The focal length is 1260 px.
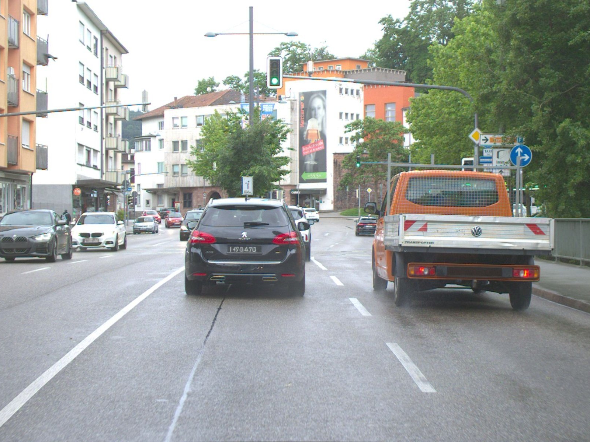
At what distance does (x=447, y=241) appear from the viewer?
15.8m

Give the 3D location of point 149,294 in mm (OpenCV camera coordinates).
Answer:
(-2056, 1028, 17863)

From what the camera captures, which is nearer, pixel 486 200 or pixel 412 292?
pixel 412 292

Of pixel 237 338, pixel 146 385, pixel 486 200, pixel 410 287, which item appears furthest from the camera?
pixel 486 200

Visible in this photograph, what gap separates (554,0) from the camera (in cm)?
3703

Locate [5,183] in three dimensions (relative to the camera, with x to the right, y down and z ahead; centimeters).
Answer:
(-1440, -185, 6262)

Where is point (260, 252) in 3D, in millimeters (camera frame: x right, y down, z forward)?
(-479, 431, 17396)

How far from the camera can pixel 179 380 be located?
9771 millimetres

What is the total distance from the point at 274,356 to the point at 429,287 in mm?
5579

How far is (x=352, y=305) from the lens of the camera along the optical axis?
16.4 meters

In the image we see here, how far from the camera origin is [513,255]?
17.4 metres

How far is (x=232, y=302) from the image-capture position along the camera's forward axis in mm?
16917

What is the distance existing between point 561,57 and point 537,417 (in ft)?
101

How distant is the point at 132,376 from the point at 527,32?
29680 mm

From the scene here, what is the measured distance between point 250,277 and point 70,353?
6375 mm

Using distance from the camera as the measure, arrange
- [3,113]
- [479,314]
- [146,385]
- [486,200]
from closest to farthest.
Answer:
[146,385] < [479,314] < [486,200] < [3,113]

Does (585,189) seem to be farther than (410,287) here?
Yes

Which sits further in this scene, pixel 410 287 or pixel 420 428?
pixel 410 287

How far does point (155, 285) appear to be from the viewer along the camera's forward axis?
19.3m

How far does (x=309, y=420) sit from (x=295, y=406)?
22.5 inches

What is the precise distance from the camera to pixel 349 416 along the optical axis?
852 cm

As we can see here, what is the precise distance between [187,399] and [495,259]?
31.6ft

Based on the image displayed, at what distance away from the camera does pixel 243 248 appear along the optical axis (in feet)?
57.3
